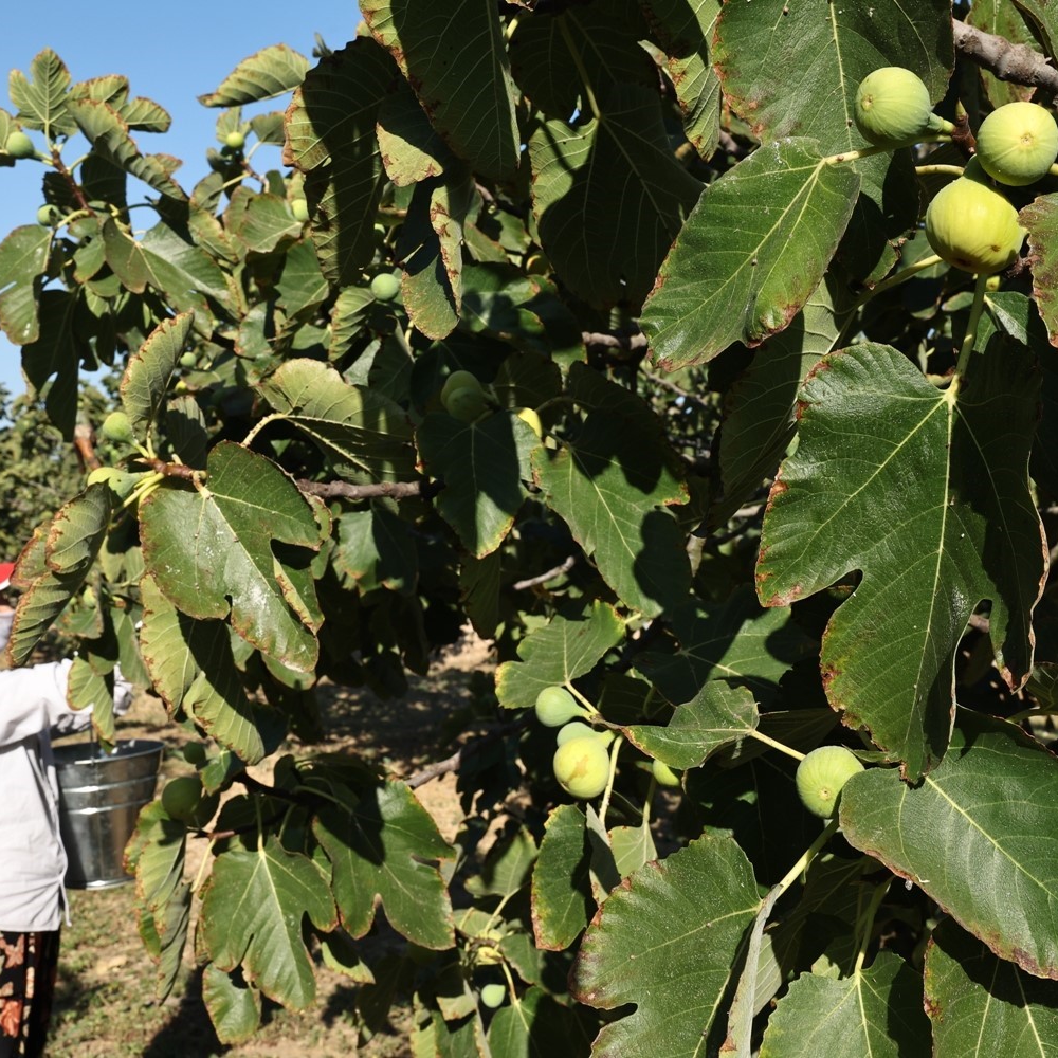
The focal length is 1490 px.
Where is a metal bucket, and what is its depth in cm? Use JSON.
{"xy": [103, 806], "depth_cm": 246.2}
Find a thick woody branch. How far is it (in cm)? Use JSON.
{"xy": [1035, 69], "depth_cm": 89.2}
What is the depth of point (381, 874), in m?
1.454
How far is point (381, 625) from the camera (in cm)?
166.2
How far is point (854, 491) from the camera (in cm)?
87.6
